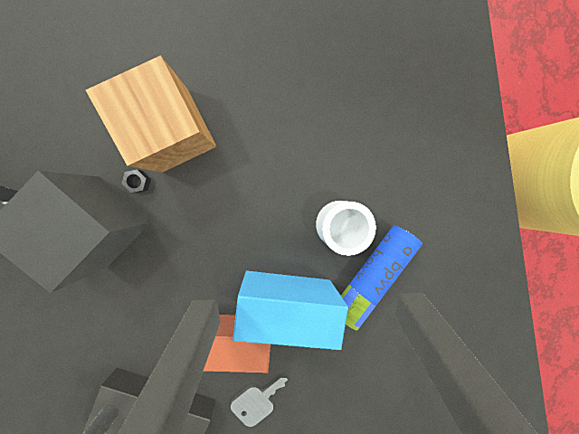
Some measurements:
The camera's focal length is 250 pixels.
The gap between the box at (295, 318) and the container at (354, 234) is 2 cm.
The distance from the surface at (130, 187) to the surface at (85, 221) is 4 cm.
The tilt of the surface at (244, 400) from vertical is 89°.
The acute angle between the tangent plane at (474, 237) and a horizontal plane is 0°.
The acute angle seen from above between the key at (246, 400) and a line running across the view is 38°.
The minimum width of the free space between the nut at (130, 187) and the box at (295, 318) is 8 cm.
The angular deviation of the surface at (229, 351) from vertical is 90°.
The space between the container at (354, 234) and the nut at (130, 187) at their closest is 11 cm.
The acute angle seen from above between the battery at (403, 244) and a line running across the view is 54°.
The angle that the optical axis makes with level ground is 83°.
